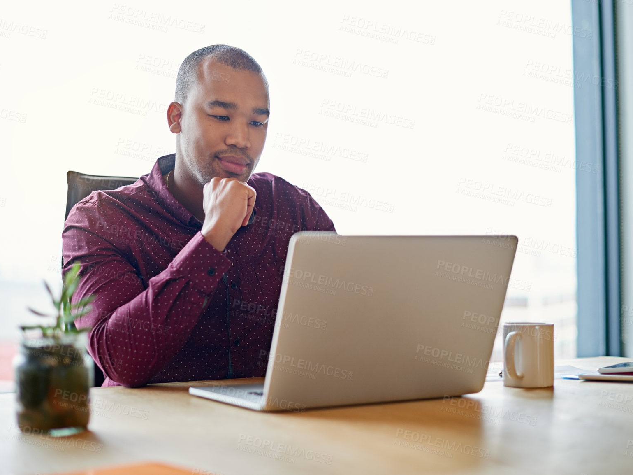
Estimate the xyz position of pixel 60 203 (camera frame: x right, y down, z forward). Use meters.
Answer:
(-0.90, -0.12, 2.12)

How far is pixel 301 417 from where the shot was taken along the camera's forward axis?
76 cm

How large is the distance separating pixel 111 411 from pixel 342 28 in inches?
81.8

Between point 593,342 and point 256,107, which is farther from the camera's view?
point 593,342

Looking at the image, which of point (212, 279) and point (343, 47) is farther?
point (343, 47)

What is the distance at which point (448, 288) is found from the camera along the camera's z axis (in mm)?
841

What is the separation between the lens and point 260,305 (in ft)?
4.64

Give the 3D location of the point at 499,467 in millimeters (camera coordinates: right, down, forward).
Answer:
(173, 217, 578)

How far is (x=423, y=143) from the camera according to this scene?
2.65 meters

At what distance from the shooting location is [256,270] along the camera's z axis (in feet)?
4.73

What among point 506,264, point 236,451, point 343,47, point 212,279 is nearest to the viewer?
point 236,451

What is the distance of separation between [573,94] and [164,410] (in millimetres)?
2514

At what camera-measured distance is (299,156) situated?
7.99 feet

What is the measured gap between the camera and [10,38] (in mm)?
2034

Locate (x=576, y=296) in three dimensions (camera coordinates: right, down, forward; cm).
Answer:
(115, 26, 272)

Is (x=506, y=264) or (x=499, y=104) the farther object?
(x=499, y=104)

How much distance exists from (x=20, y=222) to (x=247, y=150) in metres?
1.03

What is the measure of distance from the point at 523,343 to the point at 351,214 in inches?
59.3

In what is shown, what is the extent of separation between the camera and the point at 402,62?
263cm

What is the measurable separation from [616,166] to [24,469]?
270 cm

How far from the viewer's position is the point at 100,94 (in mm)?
2175

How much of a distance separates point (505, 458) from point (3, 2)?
2126 millimetres

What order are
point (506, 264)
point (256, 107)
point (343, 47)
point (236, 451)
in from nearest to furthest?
point (236, 451), point (506, 264), point (256, 107), point (343, 47)
